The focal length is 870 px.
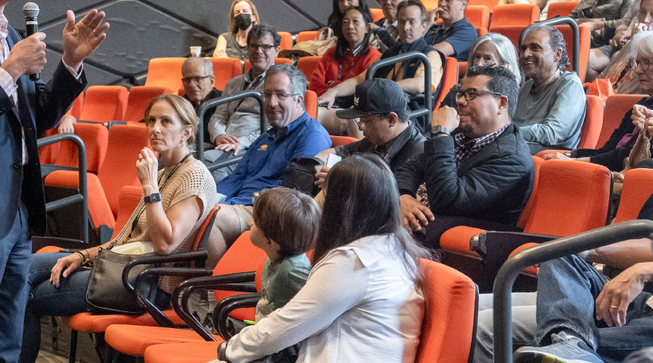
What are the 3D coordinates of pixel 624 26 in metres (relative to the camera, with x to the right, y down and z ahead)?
(1.69, -0.88, 4.84)

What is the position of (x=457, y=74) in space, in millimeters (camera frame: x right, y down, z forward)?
(715, -583, 4709)

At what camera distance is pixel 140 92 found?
538 centimetres

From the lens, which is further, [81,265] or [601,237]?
[81,265]

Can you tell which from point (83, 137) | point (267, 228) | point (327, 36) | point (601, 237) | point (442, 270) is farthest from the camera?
point (327, 36)

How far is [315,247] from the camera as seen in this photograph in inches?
69.5

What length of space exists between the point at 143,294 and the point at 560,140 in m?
1.77

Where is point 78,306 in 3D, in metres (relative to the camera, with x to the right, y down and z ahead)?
(-0.80, 0.41, 2.86)

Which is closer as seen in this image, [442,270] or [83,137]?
[442,270]

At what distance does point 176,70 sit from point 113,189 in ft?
7.93

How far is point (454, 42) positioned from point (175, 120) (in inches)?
88.7

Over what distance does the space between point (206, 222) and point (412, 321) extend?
1325mm

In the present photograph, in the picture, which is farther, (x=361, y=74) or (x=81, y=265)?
(x=361, y=74)

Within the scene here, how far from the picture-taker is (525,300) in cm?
218

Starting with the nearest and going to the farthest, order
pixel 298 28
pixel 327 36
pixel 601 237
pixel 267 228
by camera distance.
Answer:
pixel 601 237 → pixel 267 228 → pixel 327 36 → pixel 298 28

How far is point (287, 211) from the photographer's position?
80.7 inches

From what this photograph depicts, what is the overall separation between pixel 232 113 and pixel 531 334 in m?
3.07

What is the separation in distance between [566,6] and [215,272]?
3923 mm

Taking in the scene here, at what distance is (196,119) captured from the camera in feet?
10.1

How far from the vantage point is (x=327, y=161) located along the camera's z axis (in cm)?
322

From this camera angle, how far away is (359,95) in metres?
3.05

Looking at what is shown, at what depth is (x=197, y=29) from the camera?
7355 mm

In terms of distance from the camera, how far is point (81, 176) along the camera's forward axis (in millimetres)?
3828
